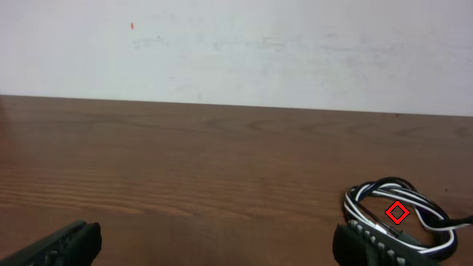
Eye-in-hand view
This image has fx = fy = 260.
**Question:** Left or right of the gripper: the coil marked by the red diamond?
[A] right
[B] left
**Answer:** [A] right

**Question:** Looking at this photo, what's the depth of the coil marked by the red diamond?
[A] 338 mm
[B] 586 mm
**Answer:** [A] 338 mm

